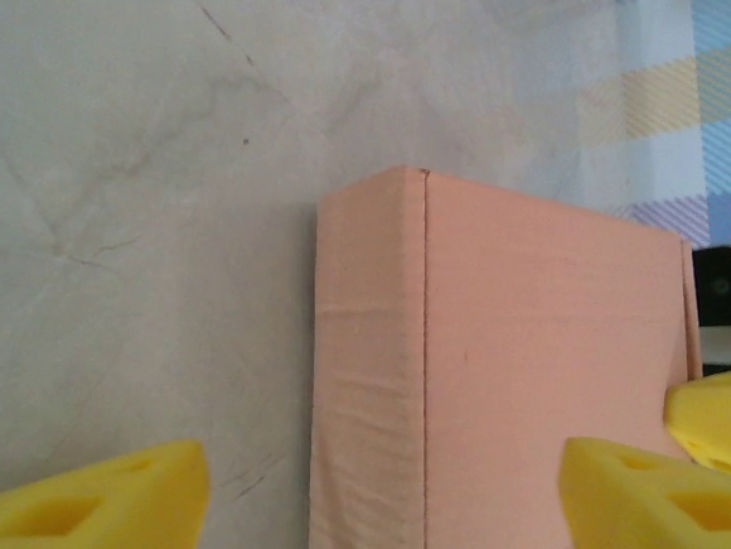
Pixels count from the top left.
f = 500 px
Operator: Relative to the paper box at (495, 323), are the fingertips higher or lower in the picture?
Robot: Lower.
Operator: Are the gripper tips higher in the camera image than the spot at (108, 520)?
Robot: Yes.
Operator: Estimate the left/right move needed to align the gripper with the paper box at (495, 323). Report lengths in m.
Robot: Right by 0.029 m.
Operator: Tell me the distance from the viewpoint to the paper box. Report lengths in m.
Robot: ~0.124 m.
